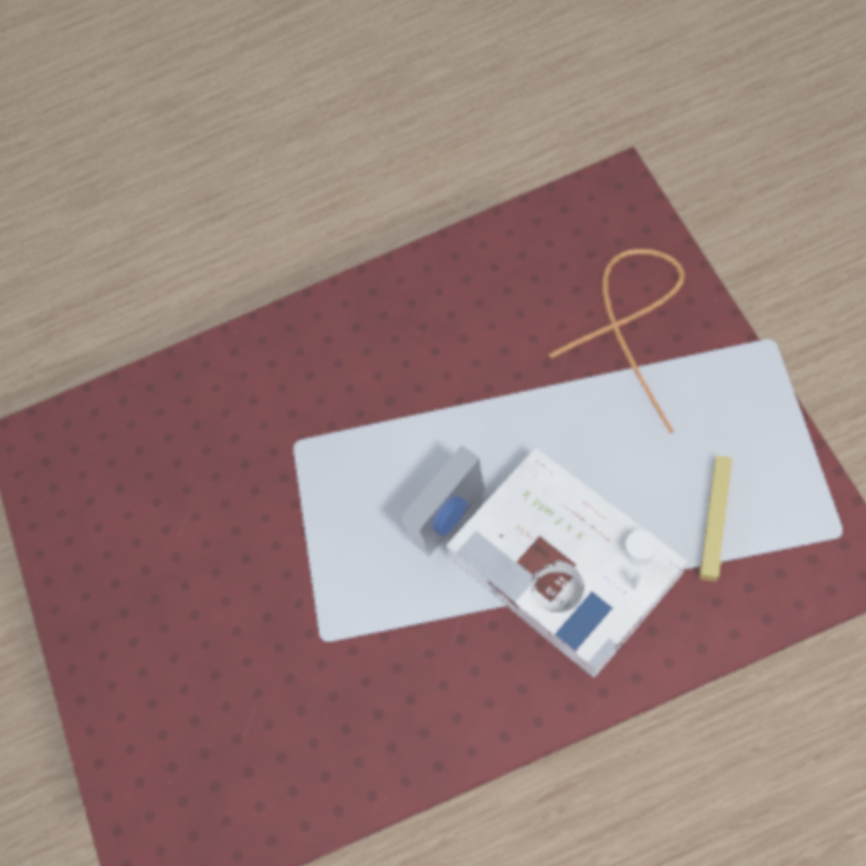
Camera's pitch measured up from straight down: 26 deg
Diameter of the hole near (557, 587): 5.4 cm
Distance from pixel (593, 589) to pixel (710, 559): 13.0 cm
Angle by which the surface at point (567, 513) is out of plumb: 90 deg
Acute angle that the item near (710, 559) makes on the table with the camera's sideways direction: 78 deg
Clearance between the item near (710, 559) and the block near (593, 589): 1.8 cm
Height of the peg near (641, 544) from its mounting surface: 2.4 cm
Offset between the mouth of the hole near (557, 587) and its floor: 3.4 cm
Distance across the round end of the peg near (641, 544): 3.0 cm
